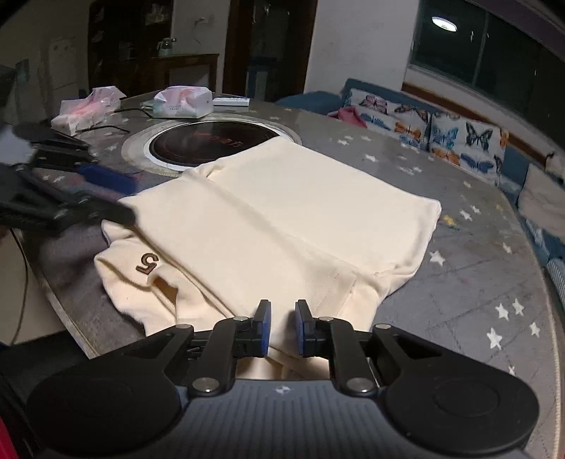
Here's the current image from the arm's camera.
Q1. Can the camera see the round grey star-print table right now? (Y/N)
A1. Y

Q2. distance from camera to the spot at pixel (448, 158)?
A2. Approx. 145.3 cm

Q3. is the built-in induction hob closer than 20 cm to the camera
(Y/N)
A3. N

